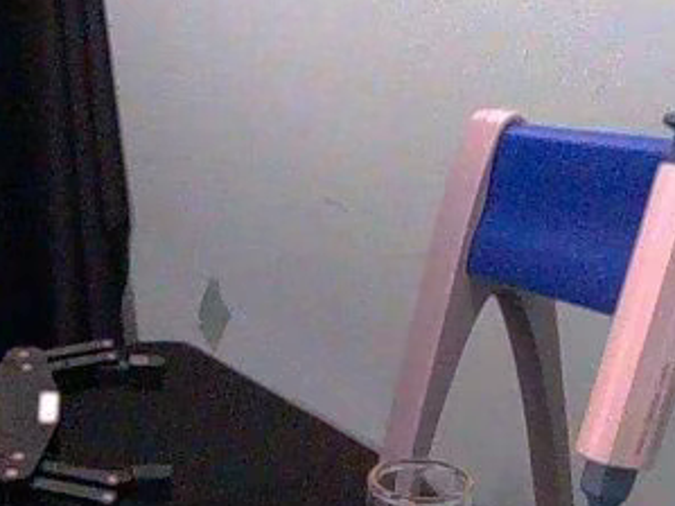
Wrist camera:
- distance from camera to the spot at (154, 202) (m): 0.972
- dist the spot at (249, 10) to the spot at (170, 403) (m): 0.340
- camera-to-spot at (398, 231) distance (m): 0.640
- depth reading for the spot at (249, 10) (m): 0.765
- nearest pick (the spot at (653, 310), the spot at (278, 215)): spot at (653, 310)
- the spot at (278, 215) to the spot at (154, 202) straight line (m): 0.250
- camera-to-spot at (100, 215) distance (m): 1.017
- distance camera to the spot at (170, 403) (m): 0.780
